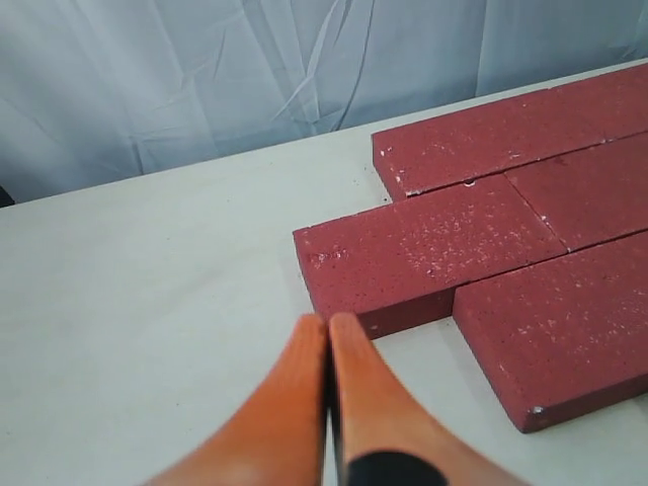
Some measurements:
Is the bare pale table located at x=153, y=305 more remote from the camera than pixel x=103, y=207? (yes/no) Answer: No
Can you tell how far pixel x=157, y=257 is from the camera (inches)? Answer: 22.5 inches
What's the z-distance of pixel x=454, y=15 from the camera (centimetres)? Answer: 65.3 centimetres
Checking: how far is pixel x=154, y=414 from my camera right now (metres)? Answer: 0.446 metres
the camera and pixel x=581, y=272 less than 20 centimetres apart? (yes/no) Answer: No
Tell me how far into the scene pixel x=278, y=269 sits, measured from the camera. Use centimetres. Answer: 54.2 centimetres
